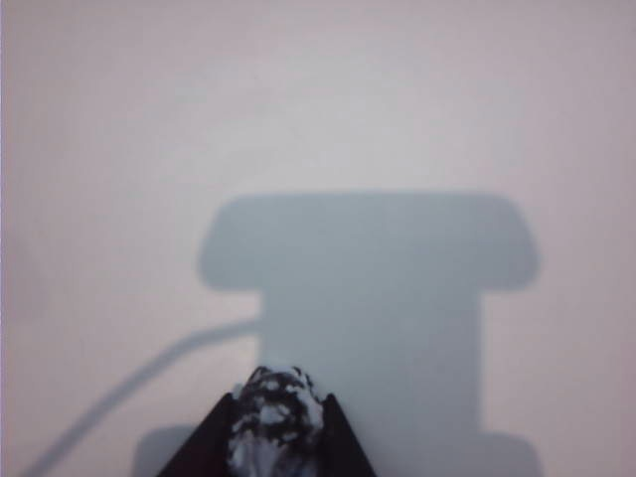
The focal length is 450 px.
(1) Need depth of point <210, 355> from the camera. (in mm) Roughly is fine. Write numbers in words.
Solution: One hundred twelve millimetres
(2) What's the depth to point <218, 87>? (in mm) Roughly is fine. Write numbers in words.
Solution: One hundred twenty-five millimetres
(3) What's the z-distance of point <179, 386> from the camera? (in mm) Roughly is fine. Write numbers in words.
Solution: One hundred eleven millimetres
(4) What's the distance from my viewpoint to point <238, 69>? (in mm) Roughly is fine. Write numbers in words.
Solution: One hundred twenty-six millimetres
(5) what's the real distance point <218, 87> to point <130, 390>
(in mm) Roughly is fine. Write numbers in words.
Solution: Eighty-two millimetres
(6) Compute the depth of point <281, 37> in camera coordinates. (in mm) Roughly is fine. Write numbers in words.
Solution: One hundred twenty-seven millimetres
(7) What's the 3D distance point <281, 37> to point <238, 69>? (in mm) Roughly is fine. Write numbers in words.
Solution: Fifteen millimetres
